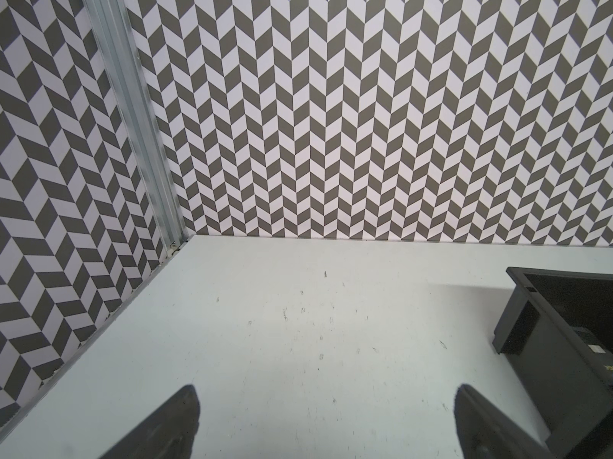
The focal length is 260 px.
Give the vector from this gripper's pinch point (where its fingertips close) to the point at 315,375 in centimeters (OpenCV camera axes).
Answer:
(0.6, 7.5, 14.6)

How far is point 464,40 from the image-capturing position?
37.2 cm

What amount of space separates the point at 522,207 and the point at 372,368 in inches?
16.70

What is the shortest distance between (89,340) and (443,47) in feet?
2.032

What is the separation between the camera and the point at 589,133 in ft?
1.334

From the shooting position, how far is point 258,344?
0.269m

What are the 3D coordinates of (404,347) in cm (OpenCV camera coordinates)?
(10.3, 11.7, 26.3)

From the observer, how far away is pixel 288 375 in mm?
239

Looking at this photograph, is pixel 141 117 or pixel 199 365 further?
pixel 141 117

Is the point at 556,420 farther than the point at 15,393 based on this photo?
No

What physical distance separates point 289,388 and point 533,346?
219mm

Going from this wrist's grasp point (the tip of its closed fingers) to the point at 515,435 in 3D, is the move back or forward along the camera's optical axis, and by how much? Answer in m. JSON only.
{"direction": "back", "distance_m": 0.029}

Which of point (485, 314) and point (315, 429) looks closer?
point (315, 429)

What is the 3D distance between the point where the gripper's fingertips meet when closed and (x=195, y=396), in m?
0.042

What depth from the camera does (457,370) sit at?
0.237 meters

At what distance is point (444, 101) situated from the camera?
403mm

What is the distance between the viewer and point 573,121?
40.2 centimetres

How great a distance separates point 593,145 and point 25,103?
773 mm

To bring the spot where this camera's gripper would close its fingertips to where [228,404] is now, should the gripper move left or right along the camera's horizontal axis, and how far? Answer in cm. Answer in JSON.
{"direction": "left", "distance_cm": 7.1}

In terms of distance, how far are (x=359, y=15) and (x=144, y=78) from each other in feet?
1.088

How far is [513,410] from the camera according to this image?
0.202m

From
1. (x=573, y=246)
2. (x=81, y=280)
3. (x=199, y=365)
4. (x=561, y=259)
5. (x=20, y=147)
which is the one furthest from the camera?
(x=573, y=246)

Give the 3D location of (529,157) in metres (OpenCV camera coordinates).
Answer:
(0.373, -0.113, 0.426)

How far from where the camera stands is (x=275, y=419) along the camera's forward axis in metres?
0.205

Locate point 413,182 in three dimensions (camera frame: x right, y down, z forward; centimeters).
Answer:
(19.2, -7.6, 45.7)

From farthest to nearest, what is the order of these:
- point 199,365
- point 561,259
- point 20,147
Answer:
point 561,259, point 20,147, point 199,365

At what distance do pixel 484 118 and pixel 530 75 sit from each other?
7.3cm
